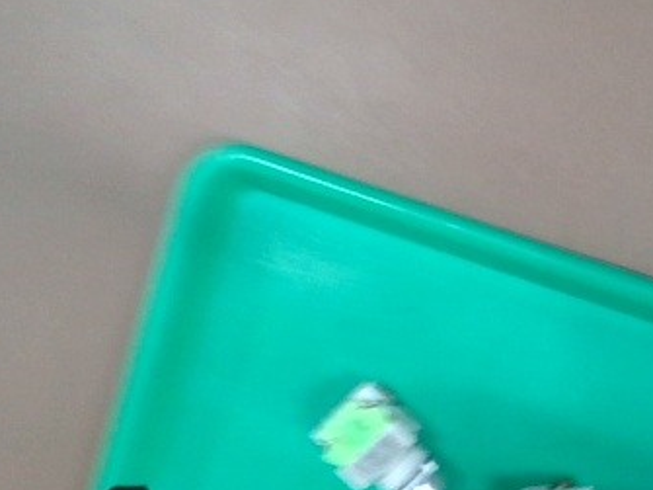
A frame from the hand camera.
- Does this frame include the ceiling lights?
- No
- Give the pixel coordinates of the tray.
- x=572, y=342
